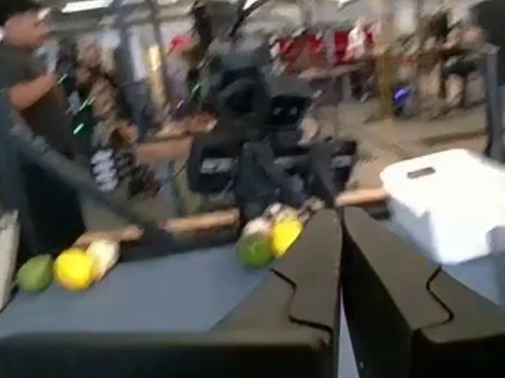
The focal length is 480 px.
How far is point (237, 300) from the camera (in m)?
0.580
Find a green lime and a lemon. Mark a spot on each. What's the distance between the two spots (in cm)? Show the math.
Green lime: pixel (36, 272), depth ≈ 67.5 cm
Lemon: pixel (74, 265), depth ≈ 66.6 cm
Offset in the image plane ≈ 6.0 cm
Depth offset = 67.5 - 66.6 = 0.9 cm
Total distance = sqrt(offset in the image plane^2 + depth offset^2) = sqrt(6.0^2 + 0.9^2) = 6.1 cm
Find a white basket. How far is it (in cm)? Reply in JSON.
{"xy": [440, 221], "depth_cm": 58.4}
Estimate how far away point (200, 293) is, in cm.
61.3
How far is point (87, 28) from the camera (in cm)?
448.6
